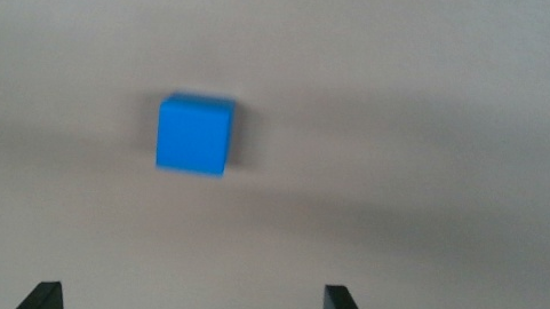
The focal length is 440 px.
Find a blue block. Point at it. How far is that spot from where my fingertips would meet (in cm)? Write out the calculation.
Where the fingertips would meet: pixel (197, 295), depth ≈ 16.4 cm
Blue block: pixel (194, 124), depth ≈ 29.6 cm
Forward = object depth - fingertip depth = 29.6 - 16.4 = 13.2 cm
Right of the fingertips ≈ -1.1 cm
Down from the fingertips ≈ -6.7 cm
Total distance = sqrt(forward^2 + right^2 + down^2) = sqrt(13.2^2 + (-1.1)^2 + (-6.7)^2) = 14.8 cm
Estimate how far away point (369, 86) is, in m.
0.339
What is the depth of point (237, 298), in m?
0.401
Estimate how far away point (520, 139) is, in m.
0.340
